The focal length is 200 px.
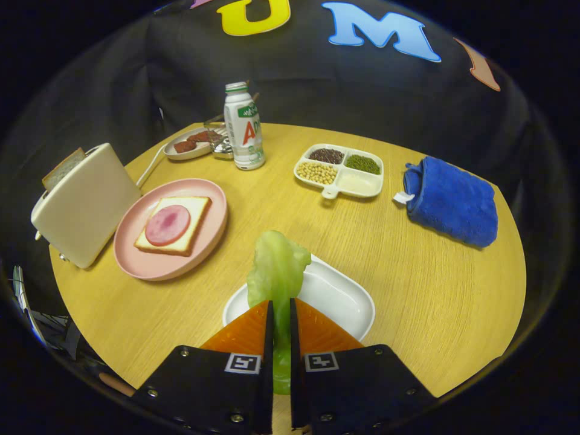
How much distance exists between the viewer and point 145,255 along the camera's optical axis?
24.7cm

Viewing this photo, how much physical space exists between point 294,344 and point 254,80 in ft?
2.632

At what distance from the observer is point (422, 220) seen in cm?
27.5

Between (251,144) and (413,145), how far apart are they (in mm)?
537

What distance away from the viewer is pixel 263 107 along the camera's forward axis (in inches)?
24.74

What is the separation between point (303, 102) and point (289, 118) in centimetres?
9.2

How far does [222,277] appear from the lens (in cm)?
23.6

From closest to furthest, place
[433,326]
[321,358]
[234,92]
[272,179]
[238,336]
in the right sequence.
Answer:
1. [321,358]
2. [238,336]
3. [433,326]
4. [234,92]
5. [272,179]

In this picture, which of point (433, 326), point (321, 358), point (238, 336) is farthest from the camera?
point (433, 326)

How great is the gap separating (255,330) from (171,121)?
3.685 ft

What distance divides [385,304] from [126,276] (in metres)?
0.389

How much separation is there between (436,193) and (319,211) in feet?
0.673

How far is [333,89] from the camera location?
497 millimetres

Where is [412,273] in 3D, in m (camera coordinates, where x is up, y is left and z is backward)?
(-0.088, -0.171, -0.227)

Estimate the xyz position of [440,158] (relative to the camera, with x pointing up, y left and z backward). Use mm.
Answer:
(242, -525, -515)

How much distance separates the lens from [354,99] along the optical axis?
502mm

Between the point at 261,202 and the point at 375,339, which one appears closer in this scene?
the point at 375,339

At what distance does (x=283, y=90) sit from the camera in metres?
0.554

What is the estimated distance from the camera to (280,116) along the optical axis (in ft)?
2.108

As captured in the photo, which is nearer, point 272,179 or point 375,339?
point 375,339

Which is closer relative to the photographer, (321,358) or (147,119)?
(321,358)

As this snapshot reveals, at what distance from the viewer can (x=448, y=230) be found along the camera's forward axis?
0.829 feet

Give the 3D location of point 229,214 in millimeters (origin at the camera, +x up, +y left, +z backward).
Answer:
(6, 99, -314)
